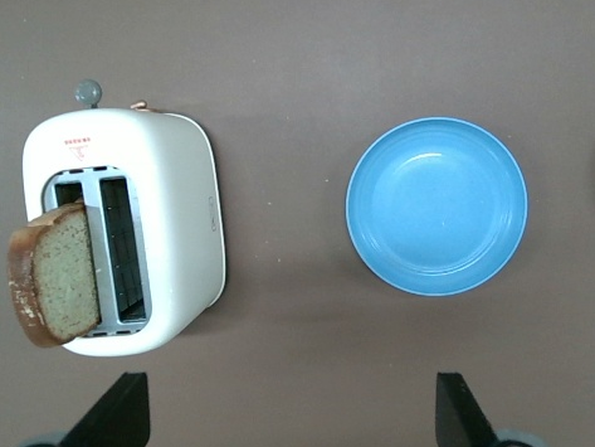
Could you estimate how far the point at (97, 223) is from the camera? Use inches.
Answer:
Looks like 17.1 inches.
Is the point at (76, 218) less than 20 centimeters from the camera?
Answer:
nope
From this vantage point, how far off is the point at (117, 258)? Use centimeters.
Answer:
It's 45.5 centimeters away.
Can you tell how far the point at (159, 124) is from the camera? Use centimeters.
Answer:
The depth is 45.2 centimeters.
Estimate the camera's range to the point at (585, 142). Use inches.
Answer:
Looks like 20.4 inches.
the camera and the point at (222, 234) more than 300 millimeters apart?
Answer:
yep
